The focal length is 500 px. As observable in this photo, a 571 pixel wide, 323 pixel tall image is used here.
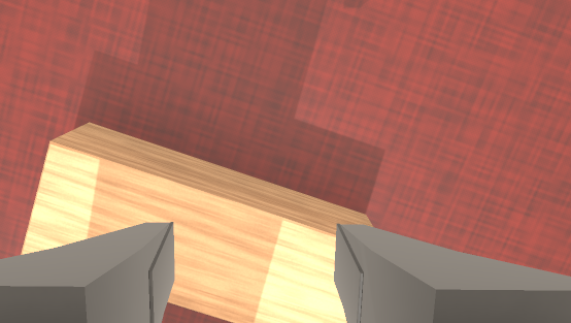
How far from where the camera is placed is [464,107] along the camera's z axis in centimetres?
23.7

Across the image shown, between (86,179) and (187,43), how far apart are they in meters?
0.08

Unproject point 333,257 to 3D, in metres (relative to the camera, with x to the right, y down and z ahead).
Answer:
(0.019, 0.038, 0.201)

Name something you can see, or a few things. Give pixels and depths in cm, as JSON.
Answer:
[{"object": "block", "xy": [217, 218], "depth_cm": 19.5}]

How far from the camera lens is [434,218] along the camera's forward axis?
0.817 ft

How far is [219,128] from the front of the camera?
0.764ft

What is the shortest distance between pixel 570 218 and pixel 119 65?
0.23 m

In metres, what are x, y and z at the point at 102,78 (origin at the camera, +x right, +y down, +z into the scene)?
(-0.085, -0.038, 0.225)

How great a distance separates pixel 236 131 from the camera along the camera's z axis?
234 mm

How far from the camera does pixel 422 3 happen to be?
0.22 metres

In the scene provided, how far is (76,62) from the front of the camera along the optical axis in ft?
0.73

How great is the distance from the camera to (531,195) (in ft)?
0.81

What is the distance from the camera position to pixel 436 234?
0.25 meters
